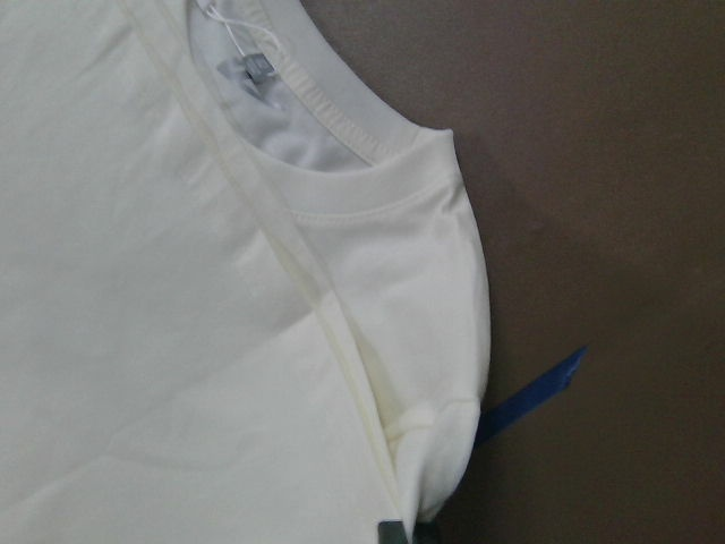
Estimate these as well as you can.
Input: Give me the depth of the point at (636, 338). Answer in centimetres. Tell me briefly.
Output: In camera coordinates, the point at (636, 338) has a depth of 23.2 cm.
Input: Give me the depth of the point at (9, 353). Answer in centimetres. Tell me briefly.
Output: In camera coordinates, the point at (9, 353) has a depth of 26.2 cm.
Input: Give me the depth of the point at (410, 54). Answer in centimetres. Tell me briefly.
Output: In camera coordinates, the point at (410, 54) has a depth of 25.1 cm.
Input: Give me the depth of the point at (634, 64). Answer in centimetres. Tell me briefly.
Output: In camera coordinates, the point at (634, 64) has a depth of 24.1 cm.
